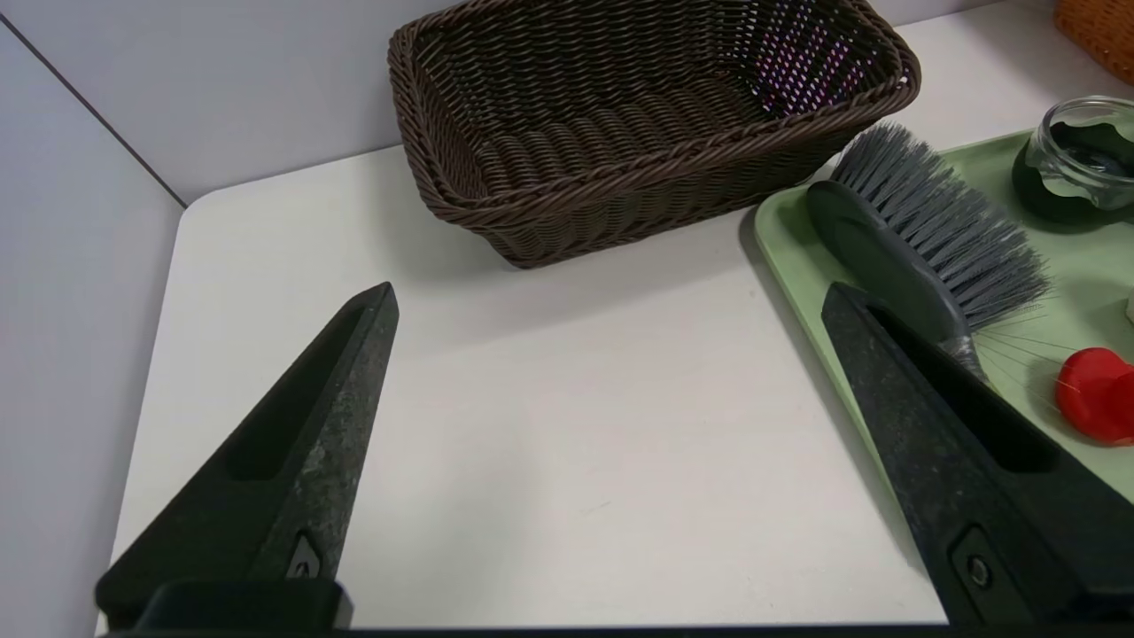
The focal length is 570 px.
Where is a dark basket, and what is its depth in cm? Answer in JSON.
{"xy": [638, 116], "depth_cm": 46.0}
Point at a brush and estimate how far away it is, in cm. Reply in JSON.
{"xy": [931, 230], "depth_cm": 32.3}
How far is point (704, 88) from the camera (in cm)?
47.0
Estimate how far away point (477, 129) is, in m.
0.454
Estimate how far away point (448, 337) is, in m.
0.381
